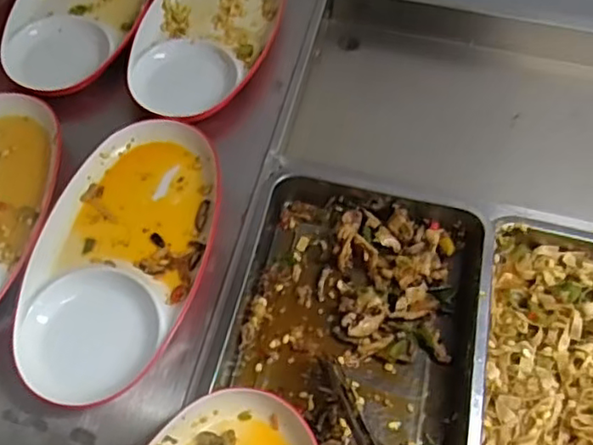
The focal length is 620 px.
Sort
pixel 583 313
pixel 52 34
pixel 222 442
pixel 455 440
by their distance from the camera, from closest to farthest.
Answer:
1. pixel 222 442
2. pixel 455 440
3. pixel 583 313
4. pixel 52 34

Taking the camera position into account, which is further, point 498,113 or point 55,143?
point 498,113

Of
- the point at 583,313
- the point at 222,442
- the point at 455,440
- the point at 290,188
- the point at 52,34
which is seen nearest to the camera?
the point at 222,442

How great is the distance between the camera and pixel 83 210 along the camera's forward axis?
0.693 meters

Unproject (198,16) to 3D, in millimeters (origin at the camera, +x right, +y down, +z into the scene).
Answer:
(-143, -301, 889)

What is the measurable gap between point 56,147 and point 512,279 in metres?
0.554

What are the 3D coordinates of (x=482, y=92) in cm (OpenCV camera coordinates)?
(26.9, -19.0, 91.7)

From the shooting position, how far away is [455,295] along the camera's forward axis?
709 mm

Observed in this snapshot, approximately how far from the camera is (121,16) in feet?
2.893

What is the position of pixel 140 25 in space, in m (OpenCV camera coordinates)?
(-0.216, -0.273, 0.841)

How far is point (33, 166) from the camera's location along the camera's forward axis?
0.722 metres

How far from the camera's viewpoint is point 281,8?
0.885m

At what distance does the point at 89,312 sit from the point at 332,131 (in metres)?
0.475

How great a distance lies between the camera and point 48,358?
59.8cm

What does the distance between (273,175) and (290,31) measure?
0.249 meters

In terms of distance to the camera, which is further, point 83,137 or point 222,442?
point 83,137

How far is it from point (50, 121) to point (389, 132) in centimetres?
47.8

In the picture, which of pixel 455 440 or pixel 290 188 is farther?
pixel 290 188

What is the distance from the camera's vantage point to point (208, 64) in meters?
0.815

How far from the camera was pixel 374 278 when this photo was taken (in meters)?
0.702

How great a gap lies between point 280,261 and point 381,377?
0.558 ft

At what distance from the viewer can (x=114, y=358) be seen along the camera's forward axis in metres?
0.598

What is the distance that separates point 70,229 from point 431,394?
42.6 cm
